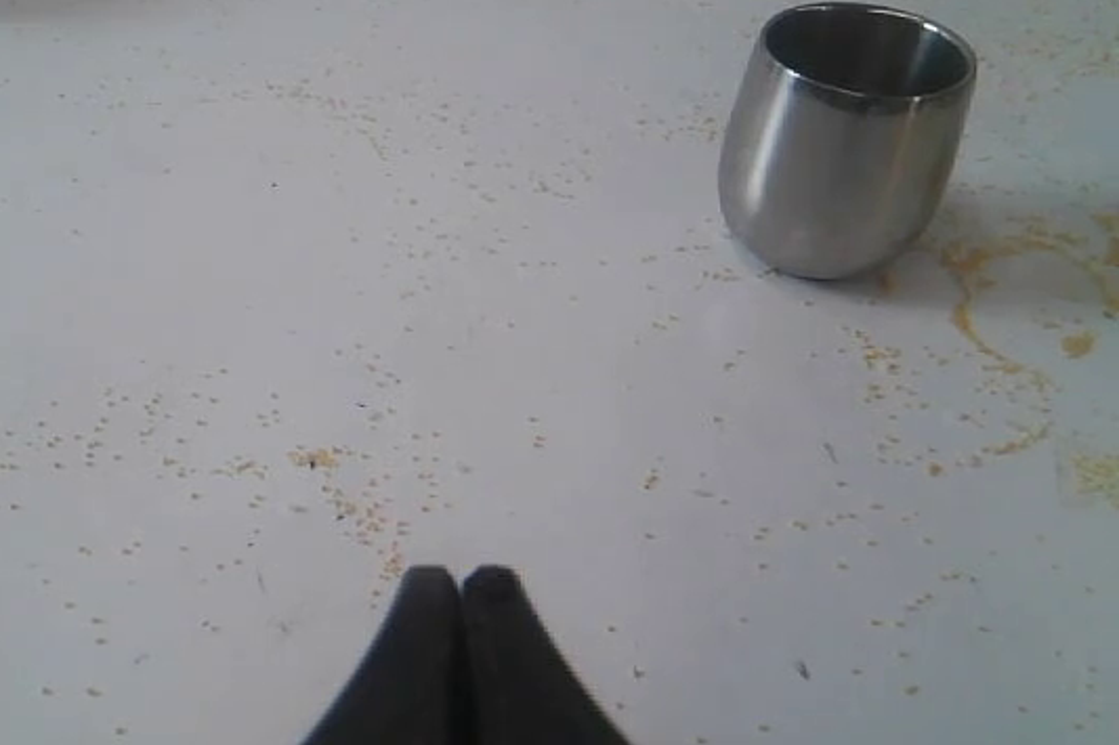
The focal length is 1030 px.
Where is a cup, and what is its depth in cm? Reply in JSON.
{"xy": [845, 139], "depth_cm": 32.5}
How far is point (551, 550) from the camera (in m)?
0.276
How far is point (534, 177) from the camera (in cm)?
42.1
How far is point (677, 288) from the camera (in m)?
0.364
